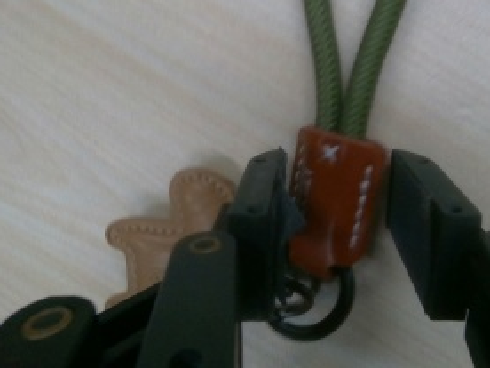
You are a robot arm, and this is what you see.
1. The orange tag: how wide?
Just about 20 millimeters.
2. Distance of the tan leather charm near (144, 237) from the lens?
About 112 millimeters from the camera.
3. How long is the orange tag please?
Looks like 39 millimeters.
